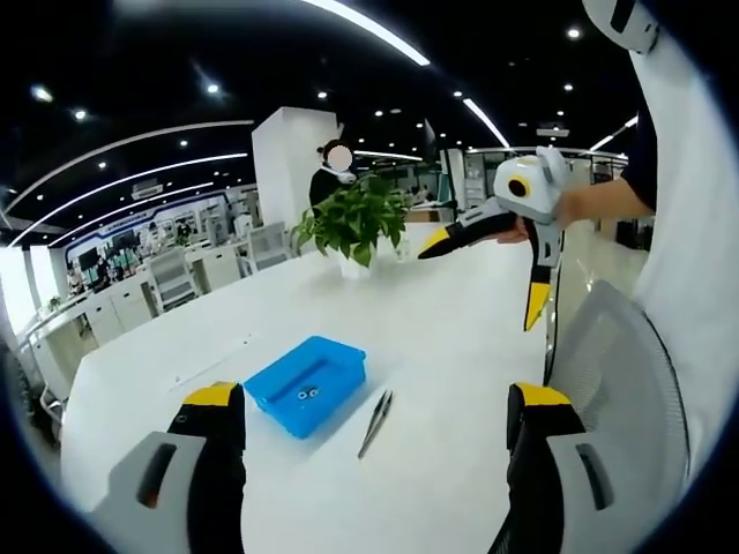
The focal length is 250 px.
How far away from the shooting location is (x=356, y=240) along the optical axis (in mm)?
742

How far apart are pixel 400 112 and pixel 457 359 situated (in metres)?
4.704

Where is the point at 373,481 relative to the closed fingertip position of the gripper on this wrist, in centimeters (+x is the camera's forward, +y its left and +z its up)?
(8.7, 0.5, -17.0)

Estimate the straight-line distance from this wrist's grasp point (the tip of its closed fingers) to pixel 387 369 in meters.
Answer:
0.297

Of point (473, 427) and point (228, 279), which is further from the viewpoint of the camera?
point (228, 279)

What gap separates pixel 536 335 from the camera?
397mm

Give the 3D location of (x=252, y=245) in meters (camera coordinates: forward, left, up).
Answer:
(2.438, 1.349, 0.360)

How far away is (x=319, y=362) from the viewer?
1.391 feet

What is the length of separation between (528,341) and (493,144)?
5667 millimetres

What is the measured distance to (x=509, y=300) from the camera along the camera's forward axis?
0.548 meters

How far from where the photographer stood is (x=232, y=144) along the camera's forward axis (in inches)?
143.92

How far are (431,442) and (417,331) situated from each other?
26.5 cm

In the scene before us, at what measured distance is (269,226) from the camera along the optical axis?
258.6 centimetres

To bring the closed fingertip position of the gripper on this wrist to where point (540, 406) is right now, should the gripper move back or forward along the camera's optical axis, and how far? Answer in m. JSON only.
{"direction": "back", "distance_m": 0.047}

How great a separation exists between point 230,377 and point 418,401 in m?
0.358

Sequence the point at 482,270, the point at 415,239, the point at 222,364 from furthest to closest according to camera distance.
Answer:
the point at 415,239, the point at 482,270, the point at 222,364

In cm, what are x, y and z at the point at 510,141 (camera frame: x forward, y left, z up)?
(431.1, -312.7, 313.3)

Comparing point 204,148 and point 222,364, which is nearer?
point 222,364

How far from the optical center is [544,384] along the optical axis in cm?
28.6

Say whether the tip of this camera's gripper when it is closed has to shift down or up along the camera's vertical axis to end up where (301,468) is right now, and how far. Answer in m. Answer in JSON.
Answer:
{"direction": "down", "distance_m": 0.175}

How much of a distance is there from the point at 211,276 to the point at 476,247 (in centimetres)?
255.6

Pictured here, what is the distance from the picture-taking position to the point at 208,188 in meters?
4.786

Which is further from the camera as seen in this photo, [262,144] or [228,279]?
[262,144]

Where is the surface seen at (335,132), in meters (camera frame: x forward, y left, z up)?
(3.479, 0.646, 2.407)

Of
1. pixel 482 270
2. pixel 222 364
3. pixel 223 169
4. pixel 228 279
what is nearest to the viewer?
pixel 222 364

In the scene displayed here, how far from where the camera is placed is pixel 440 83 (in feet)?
9.152

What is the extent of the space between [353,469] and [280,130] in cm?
370.5
